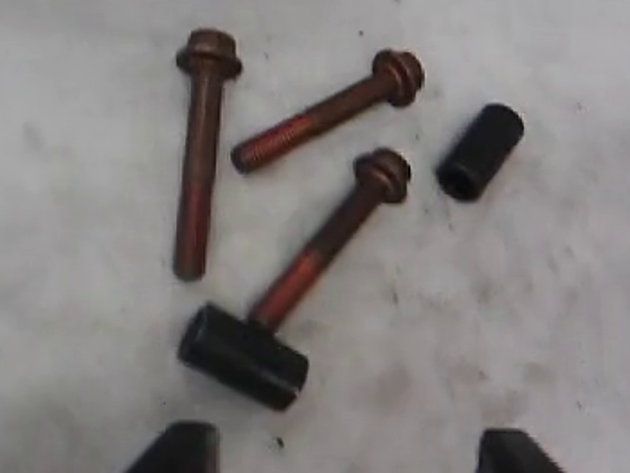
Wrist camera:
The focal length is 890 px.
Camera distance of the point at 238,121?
About 281 mm.
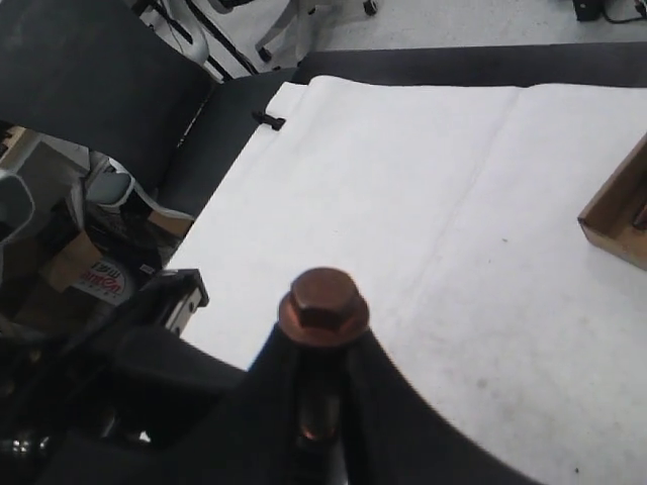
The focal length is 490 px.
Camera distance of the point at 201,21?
About 1921 mm.
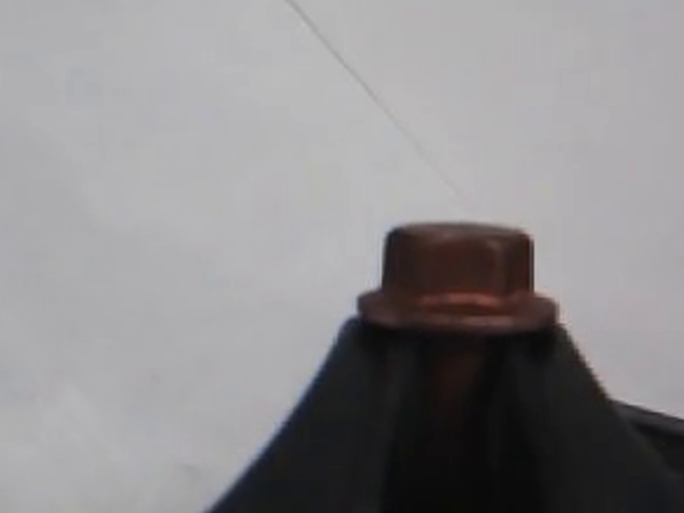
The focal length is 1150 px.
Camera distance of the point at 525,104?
About 756 mm.
